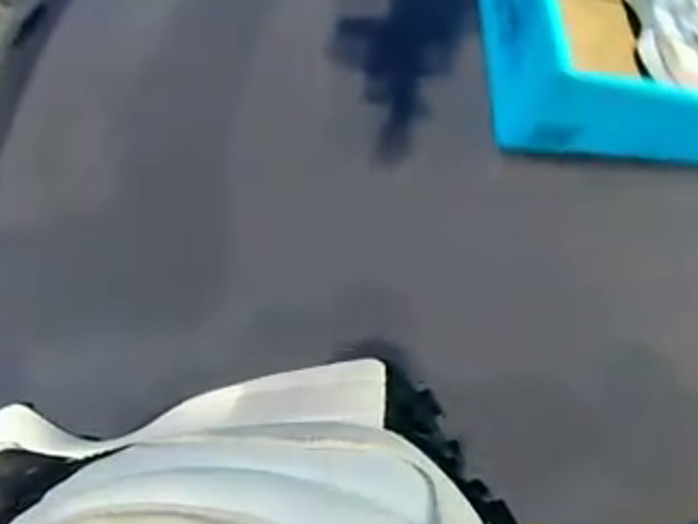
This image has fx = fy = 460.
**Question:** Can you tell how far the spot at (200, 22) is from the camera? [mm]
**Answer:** About 430 mm.

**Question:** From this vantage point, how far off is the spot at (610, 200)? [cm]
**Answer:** About 37.6 cm.

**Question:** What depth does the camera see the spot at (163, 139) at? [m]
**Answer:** About 0.407 m.

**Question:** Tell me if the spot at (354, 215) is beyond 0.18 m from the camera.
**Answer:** Yes.

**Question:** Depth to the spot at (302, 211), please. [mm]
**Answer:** About 387 mm.

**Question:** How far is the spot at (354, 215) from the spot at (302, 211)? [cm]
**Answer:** About 4.4 cm.

